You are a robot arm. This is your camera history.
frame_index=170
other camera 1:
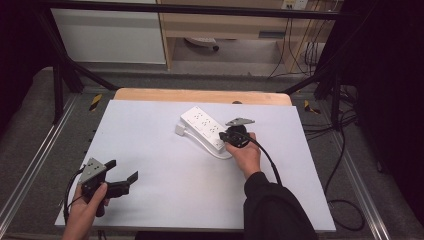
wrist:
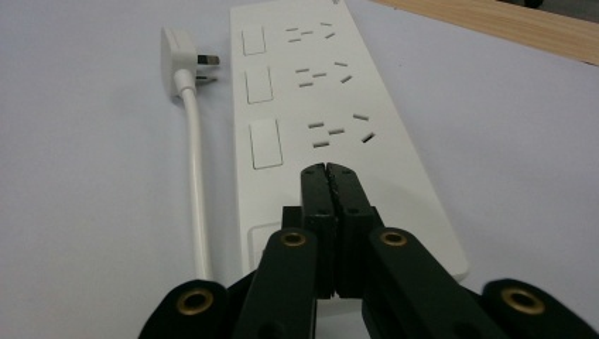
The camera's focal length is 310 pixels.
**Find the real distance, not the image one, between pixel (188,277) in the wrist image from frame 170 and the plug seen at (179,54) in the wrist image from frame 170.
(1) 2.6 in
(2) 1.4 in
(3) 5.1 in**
3

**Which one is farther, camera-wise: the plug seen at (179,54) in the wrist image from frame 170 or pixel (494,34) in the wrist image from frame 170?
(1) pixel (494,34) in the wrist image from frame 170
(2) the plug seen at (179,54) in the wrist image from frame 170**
1

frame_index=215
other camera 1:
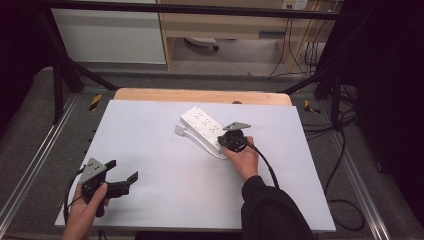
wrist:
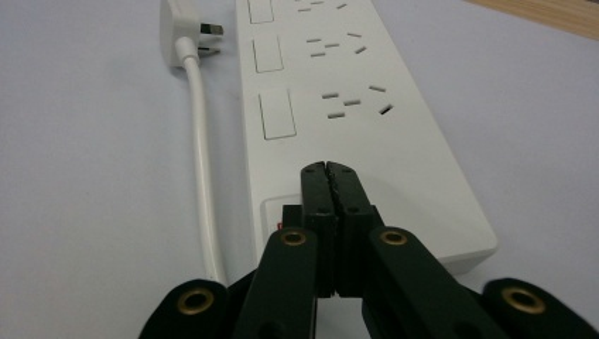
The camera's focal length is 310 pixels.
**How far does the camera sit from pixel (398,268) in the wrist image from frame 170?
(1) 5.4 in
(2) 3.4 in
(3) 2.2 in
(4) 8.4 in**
3

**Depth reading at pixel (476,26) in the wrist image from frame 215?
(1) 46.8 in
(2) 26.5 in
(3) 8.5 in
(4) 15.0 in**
3

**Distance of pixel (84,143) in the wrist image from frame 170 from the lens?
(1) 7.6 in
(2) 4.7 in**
1

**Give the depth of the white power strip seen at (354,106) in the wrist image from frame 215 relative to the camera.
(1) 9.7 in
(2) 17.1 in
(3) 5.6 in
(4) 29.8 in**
3

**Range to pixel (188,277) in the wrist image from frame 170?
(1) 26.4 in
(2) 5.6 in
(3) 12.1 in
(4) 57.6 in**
2

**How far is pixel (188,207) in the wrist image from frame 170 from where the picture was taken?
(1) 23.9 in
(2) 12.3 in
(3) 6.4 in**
3

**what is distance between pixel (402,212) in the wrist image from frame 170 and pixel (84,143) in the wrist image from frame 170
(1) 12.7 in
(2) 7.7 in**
2

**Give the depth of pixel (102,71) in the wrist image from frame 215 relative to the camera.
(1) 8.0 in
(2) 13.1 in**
1

